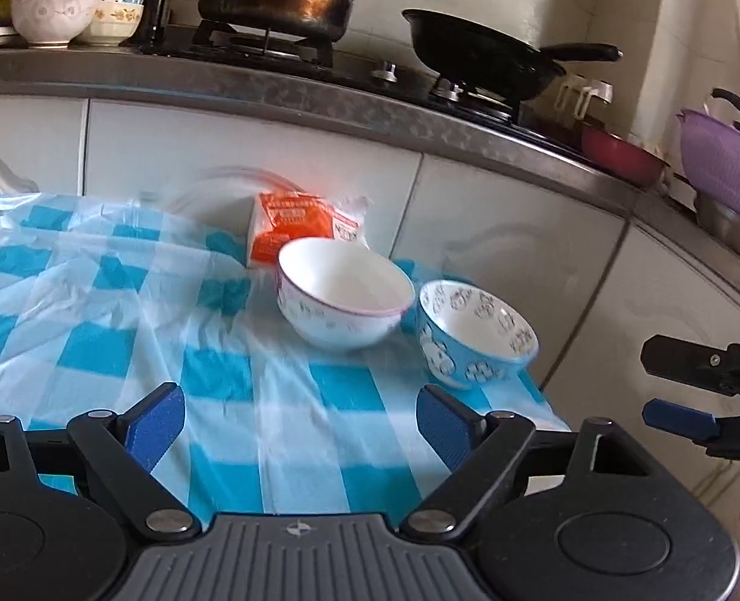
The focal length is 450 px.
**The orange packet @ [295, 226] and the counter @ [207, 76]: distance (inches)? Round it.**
7 in.

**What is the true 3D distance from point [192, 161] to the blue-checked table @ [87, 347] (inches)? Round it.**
11 in.

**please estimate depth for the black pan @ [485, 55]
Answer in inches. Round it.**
24 in.

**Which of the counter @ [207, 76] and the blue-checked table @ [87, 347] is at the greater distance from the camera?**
The counter.

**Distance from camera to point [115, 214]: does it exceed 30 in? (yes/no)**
No.

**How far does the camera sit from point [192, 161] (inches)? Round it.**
18 in.

